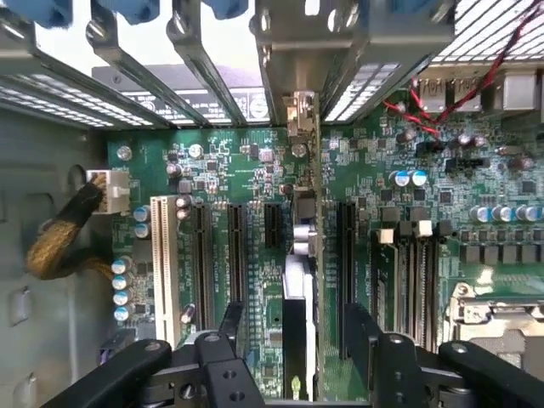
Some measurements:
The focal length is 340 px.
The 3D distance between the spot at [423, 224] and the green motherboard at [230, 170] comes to 107 mm.
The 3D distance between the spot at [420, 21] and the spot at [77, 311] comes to 193 mm.
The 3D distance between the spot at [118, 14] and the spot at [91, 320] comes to 163 mm.
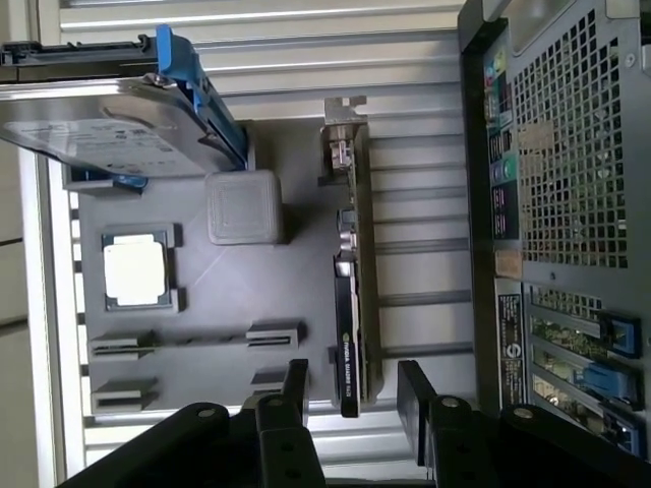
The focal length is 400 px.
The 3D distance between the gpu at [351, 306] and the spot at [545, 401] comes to 147 mm.
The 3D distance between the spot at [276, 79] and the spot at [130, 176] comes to 127 mm.
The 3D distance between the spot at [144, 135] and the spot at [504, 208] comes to 218 mm.
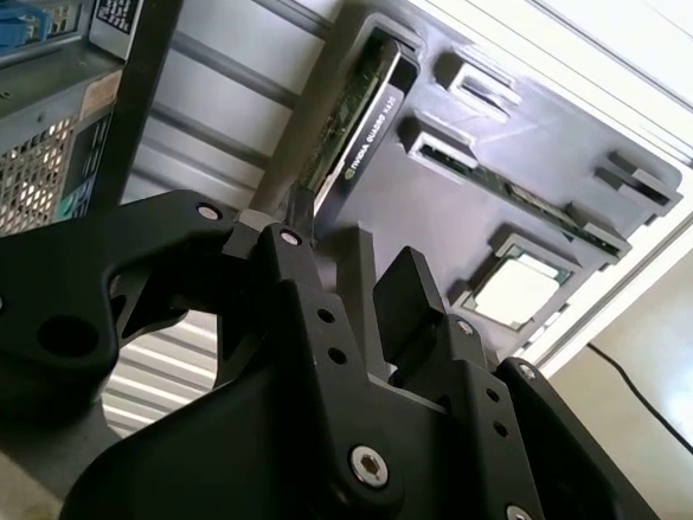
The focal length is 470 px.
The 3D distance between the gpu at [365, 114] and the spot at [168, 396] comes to 301 mm.
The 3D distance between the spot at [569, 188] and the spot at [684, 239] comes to 96 mm.
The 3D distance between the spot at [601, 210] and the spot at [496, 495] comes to 259 mm.
